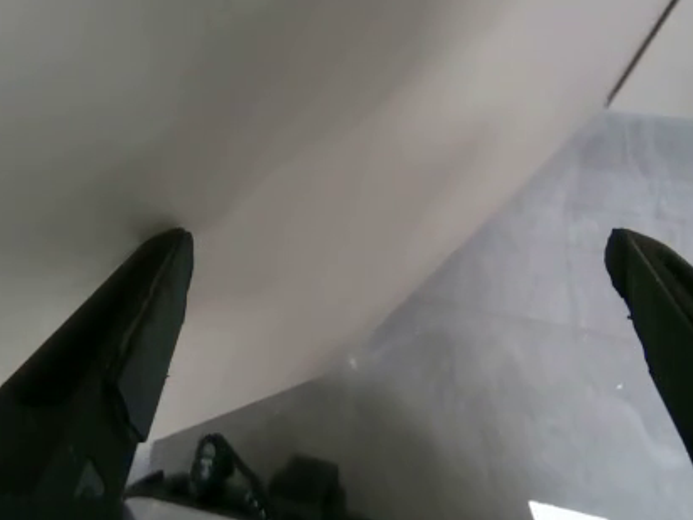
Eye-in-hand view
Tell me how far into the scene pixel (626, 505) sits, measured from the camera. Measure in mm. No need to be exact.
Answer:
599 millimetres
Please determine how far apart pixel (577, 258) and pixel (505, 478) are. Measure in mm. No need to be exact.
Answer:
272 millimetres
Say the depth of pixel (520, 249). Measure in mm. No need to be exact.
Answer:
666 millimetres
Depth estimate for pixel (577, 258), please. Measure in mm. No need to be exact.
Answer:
651 millimetres
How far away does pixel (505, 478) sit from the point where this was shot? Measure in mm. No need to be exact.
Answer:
633 millimetres
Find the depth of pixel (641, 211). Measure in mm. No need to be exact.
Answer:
638 millimetres
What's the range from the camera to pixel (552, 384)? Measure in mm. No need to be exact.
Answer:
635 millimetres
